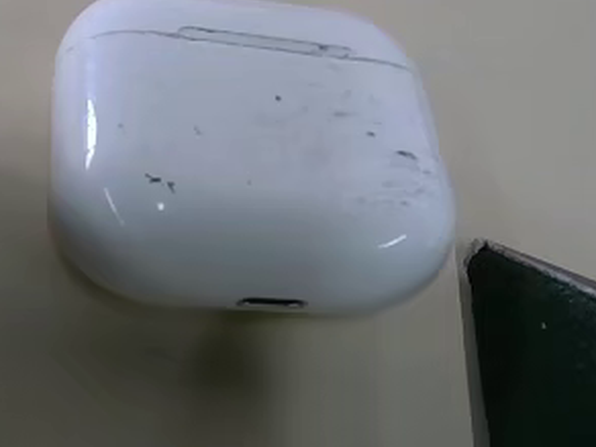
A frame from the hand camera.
the spot at pixel (203, 141) distance to camera - 9 cm.
the case located at (239, 158) distance to camera - 9 cm.
the spot at pixel (192, 252) distance to camera - 9 cm.
the spot at pixel (425, 174) distance to camera - 10 cm.
the spot at pixel (358, 72) distance to camera - 10 cm.
the spot at pixel (180, 227) distance to camera - 9 cm.
the spot at pixel (425, 174) distance from the case located at (239, 158) - 2 cm.
the spot at pixel (203, 270) range from camera - 9 cm.
